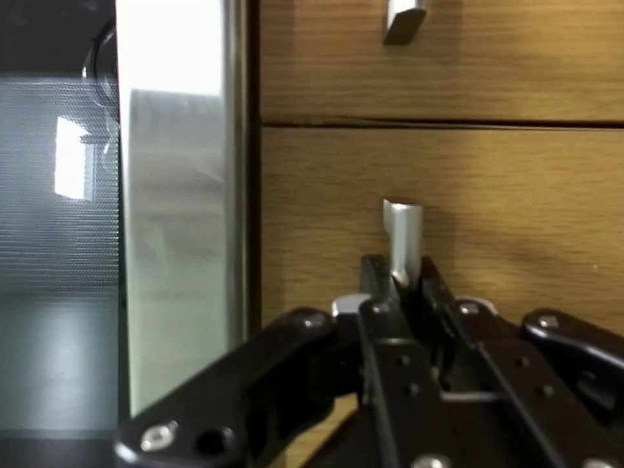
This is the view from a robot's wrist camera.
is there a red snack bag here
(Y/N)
N
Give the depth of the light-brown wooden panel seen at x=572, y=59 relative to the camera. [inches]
About 6.9 in
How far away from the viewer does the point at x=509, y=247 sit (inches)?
About 7.2 in
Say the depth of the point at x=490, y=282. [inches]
About 7.2 in
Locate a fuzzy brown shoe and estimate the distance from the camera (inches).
Fuzzy brown shoe not found
